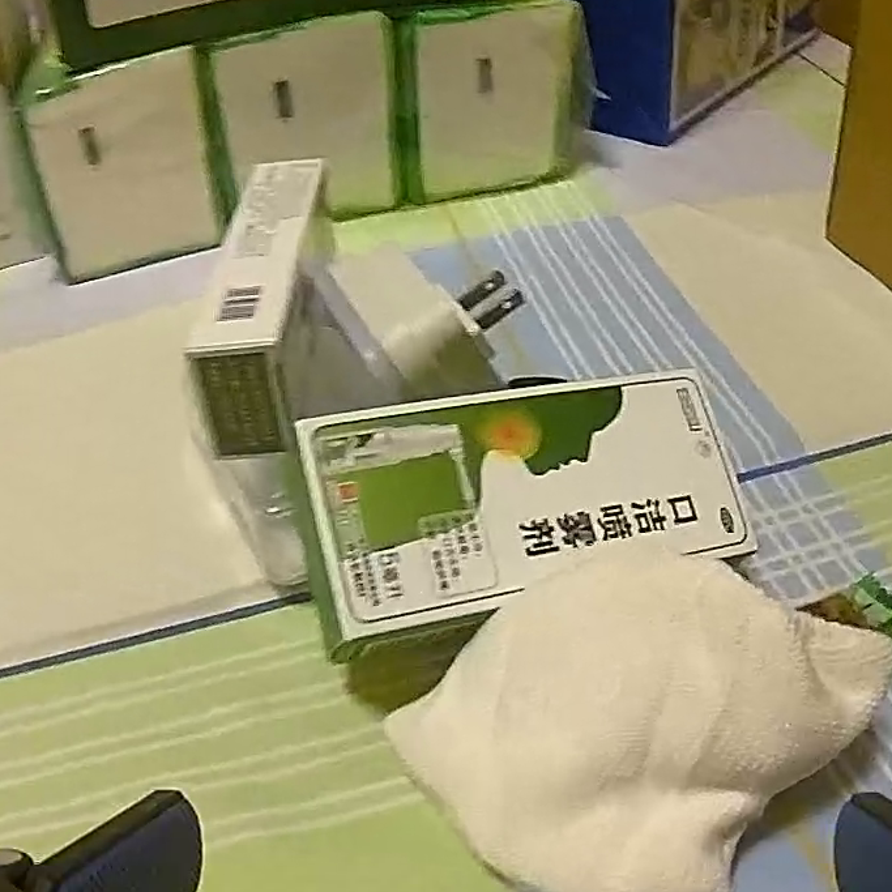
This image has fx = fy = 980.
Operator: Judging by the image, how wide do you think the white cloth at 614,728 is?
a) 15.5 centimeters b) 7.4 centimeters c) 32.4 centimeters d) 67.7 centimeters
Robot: b)
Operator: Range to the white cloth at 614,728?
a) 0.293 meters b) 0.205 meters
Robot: b)
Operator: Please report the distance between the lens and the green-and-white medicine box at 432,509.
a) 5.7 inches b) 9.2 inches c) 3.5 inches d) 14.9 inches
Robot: b)
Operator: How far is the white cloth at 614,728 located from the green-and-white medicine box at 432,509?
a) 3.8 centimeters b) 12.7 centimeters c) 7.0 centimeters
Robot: c)
